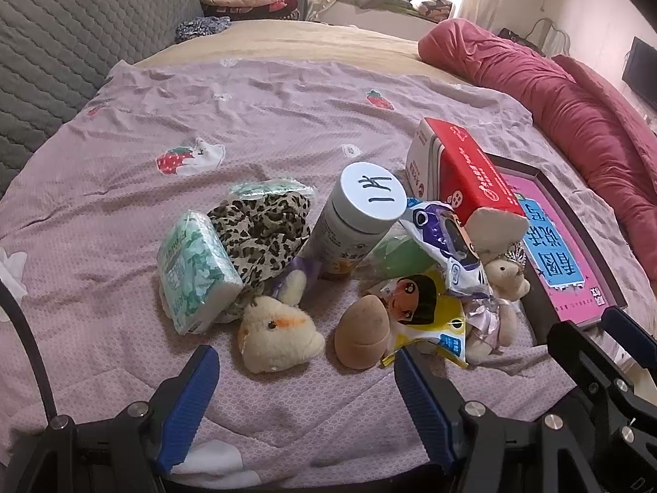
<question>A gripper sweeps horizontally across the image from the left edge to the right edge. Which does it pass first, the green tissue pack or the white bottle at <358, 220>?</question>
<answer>the green tissue pack</answer>
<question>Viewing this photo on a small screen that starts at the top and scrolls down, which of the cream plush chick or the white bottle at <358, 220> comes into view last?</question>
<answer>the cream plush chick</answer>
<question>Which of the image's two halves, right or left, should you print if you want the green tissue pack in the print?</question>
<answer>left</answer>
